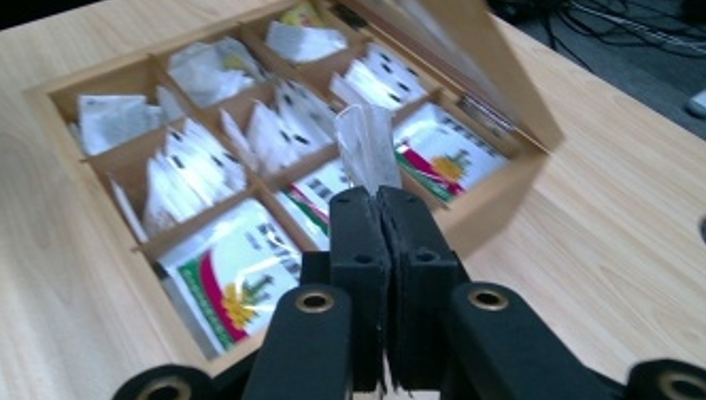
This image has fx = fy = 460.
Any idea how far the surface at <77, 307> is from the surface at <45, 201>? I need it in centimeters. The distance is about 9.2 centimeters.
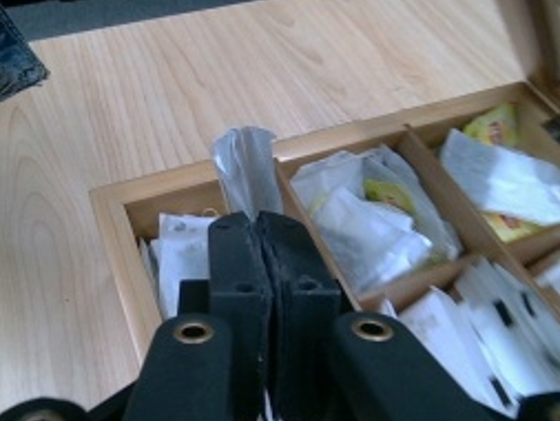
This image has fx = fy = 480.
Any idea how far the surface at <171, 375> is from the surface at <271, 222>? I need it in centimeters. The distance is about 5.4 centimeters.
